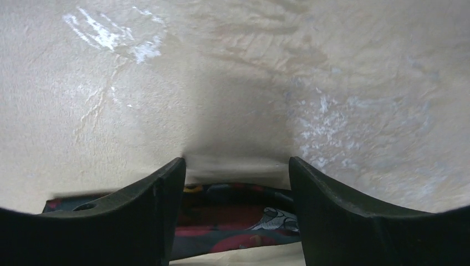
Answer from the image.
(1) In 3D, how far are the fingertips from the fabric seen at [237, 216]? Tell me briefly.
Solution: About 4.0 cm from the fabric seen at [237, 216].
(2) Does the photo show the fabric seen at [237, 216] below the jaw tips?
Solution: Yes.
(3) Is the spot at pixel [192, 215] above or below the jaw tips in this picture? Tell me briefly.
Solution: The spot at pixel [192, 215] appears below the jaw tips in the picture.
